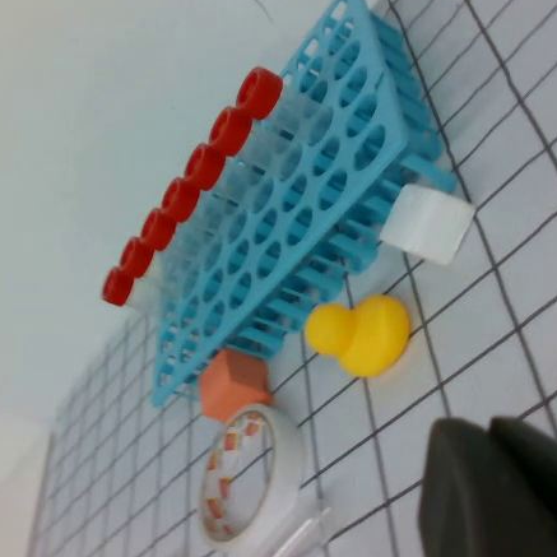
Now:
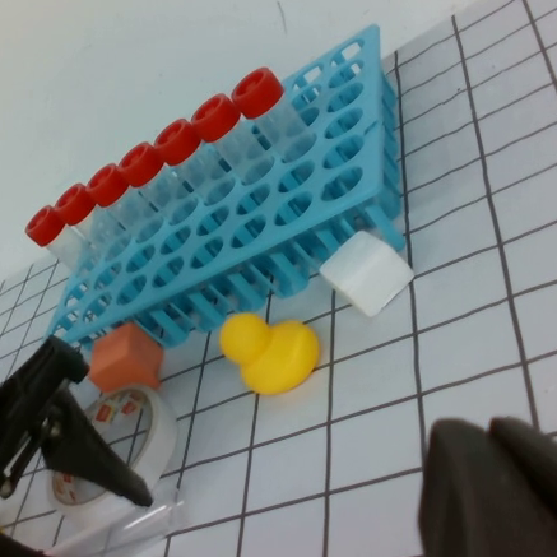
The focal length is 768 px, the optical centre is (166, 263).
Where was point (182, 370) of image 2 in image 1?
[288, 376]
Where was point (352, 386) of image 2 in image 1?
[451, 341]
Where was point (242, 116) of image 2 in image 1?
[254, 120]
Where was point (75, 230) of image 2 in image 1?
[146, 280]
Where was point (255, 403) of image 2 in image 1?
[365, 387]
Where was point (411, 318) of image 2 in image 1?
[485, 252]
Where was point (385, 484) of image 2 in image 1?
hidden
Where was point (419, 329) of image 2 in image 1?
[498, 261]
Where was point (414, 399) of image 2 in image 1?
[514, 334]
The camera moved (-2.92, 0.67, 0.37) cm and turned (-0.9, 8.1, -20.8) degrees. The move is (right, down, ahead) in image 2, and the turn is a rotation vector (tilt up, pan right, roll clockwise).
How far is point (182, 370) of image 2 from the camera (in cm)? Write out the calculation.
Match in image 1: (288, 376)
Lens distortion: small
Without the rotation = (288, 376) rotated by (0.9, -8.1, 20.8) degrees = (135, 379)
Parallax in x = 135 - 182 = -47 px
Pixels from centre = 135 - 166 = -31 px
Depth = (focal length * move right - pixels from centre * move ahead) / parallax = (768 * (-2.92) - (-31) * 0.37) / (-47) = (-2242.56 - (-11.47)) / (-47) = -2231.09 / (-47) = 47.5 cm
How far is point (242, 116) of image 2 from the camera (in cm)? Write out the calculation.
Match in image 1: (254, 120)
Lens distortion: small
Without the rotation = (254, 120) rotated by (0.9, -8.1, 20.8) degrees = (194, 130)
Parallax in x = 194 - 242 = -48 px
Pixels from centre = 194 - 166 = 28 px
Depth = (focal length * move right - pixels from centre * move ahead) / parallax = (768 * (-2.92) - 28 * 0.37) / (-48) = (-2242.56 - 10.36) / (-48) = -2252.92 / (-48) = 46.9 cm
